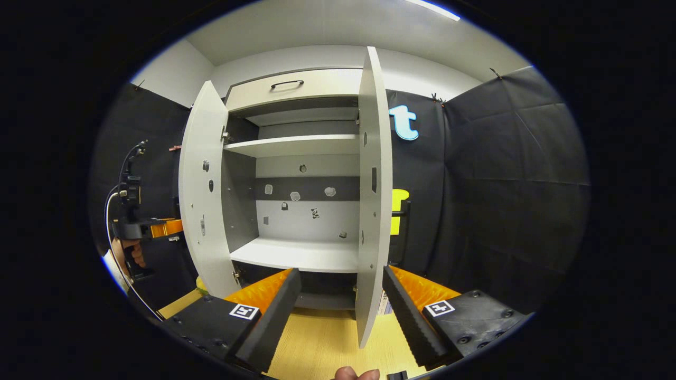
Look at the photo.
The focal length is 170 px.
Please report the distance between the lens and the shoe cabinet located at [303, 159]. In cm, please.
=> 70.9 centimeters from the camera.
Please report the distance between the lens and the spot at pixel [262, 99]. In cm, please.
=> 41.1 centimeters from the camera.
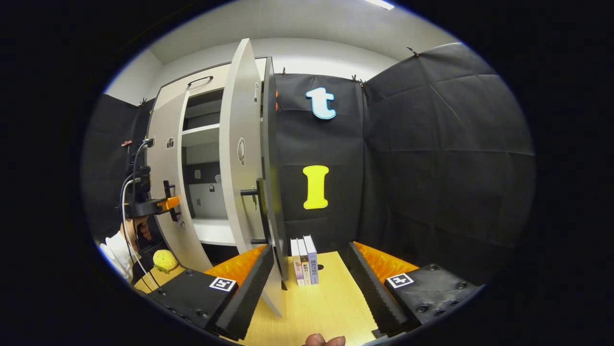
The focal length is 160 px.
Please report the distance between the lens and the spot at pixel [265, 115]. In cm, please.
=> 36.3 centimeters from the camera.
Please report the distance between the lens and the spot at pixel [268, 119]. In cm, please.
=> 38.1 centimeters from the camera.
